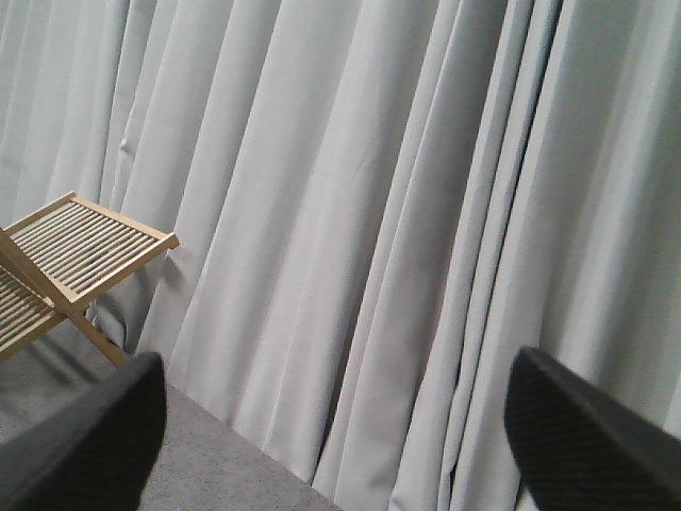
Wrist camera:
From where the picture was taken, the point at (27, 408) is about 76.1 cm away.
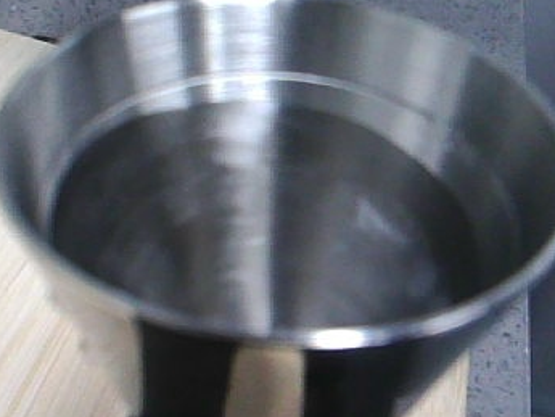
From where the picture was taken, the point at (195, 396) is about 7.2 cm away.
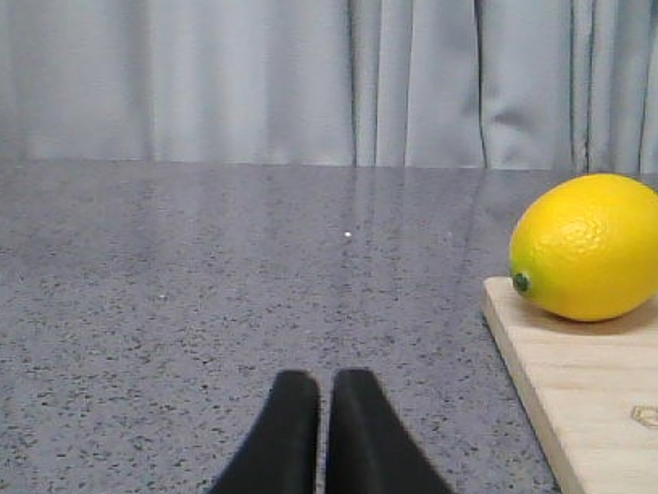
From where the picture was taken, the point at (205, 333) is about 41.1 cm away.
